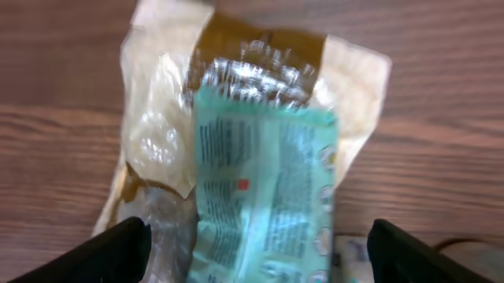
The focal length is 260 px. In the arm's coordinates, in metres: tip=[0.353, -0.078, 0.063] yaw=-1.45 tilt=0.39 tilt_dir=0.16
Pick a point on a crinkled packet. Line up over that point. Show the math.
Crinkled packet: pixel (260, 181)
Spot straight below the gripper: (252, 213)
Error right in the image: about 0.004 m
Error up in the image: about 0.014 m
Image right, in the arm's axes = (cos(yaw), sin(yaw)) = (cos(-1.45), sin(-1.45)) = (0.121, -0.993)
Image up, in the arm's axes = (-sin(yaw), cos(yaw)) = (0.993, 0.121)
Move = error right * image right + error up * image up = 0.004 * (0.121, -0.993) + 0.014 * (0.993, 0.121) = (0.014, -0.002) m
Target = tip + move = (0.353, -0.078) + (0.014, -0.002) = (0.367, -0.080) m
Length of the move = sqrt(0.014^2 + (-0.002)^2) = 0.014 m
Lined up before moving (within 0.02 m)? 0.014 < 0.02, so yes
